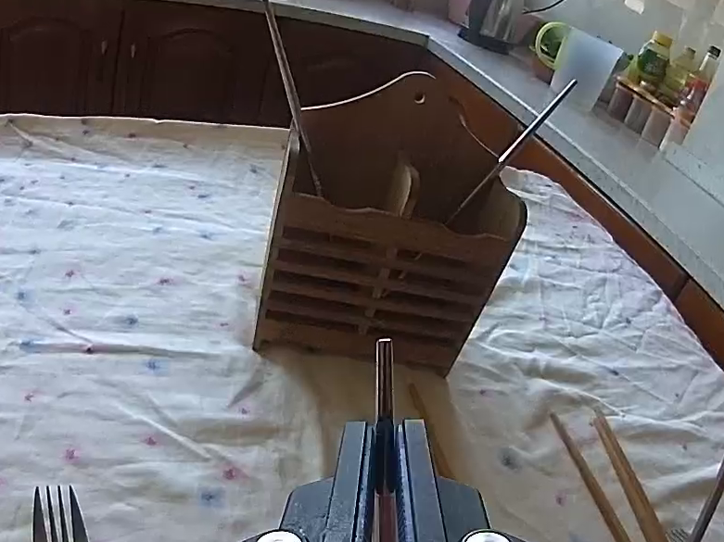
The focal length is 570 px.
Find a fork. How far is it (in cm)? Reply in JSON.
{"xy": [58, 532], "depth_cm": 22.3}
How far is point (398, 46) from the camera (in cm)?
130.9
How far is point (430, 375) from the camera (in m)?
0.404
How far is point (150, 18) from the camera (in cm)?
108.2
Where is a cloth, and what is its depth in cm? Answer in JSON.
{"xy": [35, 314], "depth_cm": 32.8}
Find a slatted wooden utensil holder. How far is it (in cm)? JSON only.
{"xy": [378, 286], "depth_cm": 35.5}
